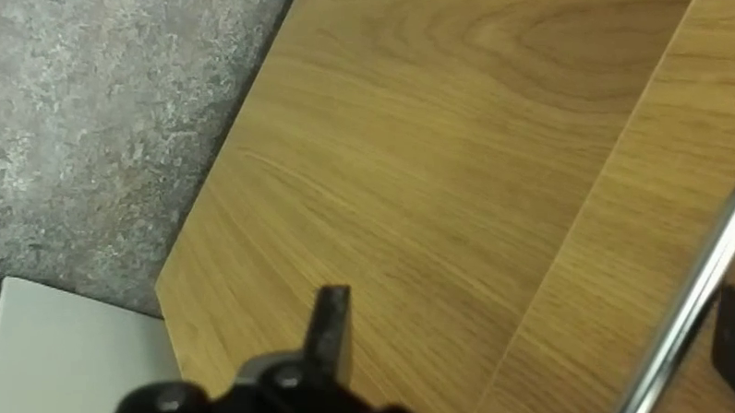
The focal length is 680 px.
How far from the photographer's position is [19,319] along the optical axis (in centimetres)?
70.7

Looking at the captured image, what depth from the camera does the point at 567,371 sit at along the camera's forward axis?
0.687 feet

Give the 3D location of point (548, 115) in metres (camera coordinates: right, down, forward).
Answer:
(0.084, -0.042, 0.311)

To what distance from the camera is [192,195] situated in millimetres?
900

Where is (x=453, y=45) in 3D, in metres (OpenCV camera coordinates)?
(0.053, -0.099, 0.414)

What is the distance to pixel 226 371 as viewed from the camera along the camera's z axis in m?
0.51

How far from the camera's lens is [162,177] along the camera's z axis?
0.88 m

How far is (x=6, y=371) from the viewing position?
1.959ft

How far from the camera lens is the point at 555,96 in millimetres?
312

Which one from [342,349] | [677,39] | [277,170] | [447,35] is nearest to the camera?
[342,349]

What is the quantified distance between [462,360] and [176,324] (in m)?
0.42

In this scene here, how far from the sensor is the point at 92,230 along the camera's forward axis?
0.86 metres

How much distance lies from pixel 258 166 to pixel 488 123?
33.3 cm

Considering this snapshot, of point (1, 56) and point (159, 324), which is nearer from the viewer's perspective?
point (1, 56)

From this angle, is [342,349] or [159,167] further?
[159,167]

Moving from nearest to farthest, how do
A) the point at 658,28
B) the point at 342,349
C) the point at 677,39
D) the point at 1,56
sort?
the point at 342,349, the point at 677,39, the point at 658,28, the point at 1,56

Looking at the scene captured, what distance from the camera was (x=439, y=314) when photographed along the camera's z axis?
319 millimetres

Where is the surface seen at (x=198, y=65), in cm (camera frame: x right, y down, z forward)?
(-21.0, -17.6, 86.1)

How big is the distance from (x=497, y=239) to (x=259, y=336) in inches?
9.39

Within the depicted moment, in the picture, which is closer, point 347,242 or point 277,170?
point 347,242

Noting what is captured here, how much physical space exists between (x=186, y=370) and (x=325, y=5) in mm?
363

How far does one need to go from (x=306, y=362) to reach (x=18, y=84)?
2.599 feet

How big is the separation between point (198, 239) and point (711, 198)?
584 millimetres
